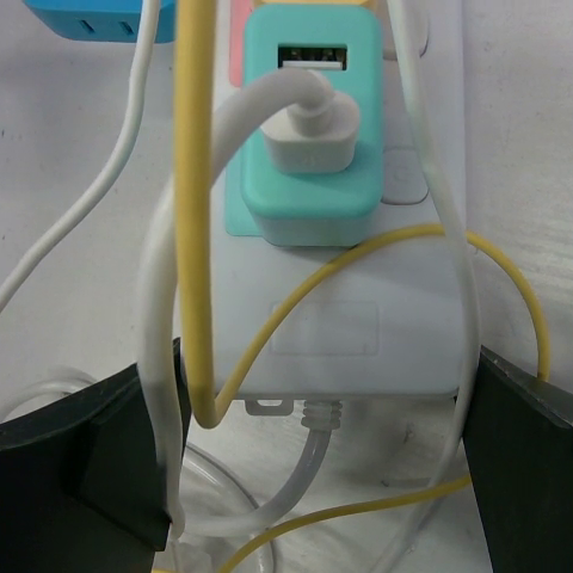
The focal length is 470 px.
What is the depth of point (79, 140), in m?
0.245
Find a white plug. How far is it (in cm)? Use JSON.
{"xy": [309, 140], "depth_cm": 7.5}
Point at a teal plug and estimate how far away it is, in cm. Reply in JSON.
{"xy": [309, 209], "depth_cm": 8.6}
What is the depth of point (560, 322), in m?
0.139
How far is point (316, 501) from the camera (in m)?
0.171
